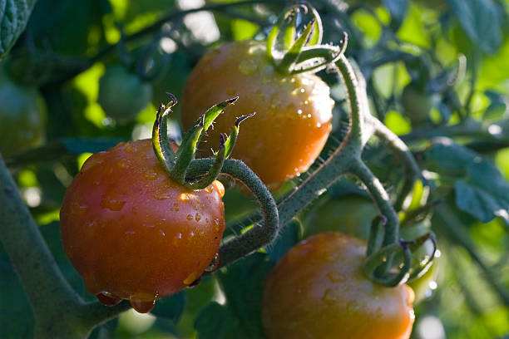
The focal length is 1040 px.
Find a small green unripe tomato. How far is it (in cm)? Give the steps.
Location: (122, 94)
Endpoints: (107, 67), (135, 116)
Apparent span = sqrt((135 - 107)**2 + (116 - 67)**2) = 56 px
Physical span ~ 3.2 cm
Depth = focal length * physical span / apparent span = 1040 * 3.2 / 56 = 59.4 cm
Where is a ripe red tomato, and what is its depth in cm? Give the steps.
Location: (138, 226)
Endpoints: (71, 184), (205, 267)
Apparent span = sqrt((205 - 71)**2 + (267 - 184)**2) = 158 px
Physical span ~ 5.4 cm
Depth = focal length * physical span / apparent span = 1040 * 5.4 / 158 = 35.5 cm
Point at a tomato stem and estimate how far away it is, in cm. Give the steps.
Location: (403, 158)
Endpoints: (377, 119), (411, 190)
Apparent span = sqrt((411 - 377)**2 + (190 - 119)**2) = 79 px
Physical span ~ 3.4 cm
Depth = focal length * physical span / apparent span = 1040 * 3.4 / 79 = 44.8 cm
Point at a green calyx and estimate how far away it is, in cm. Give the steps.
Location: (191, 144)
Endpoints: (160, 163), (254, 113)
Apparent span = sqrt((254 - 160)**2 + (163 - 113)**2) = 106 px
Physical span ~ 3.6 cm
Depth = focal length * physical span / apparent span = 1040 * 3.6 / 106 = 35.3 cm
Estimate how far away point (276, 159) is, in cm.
40.7
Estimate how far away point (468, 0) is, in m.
0.618
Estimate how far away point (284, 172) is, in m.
0.414
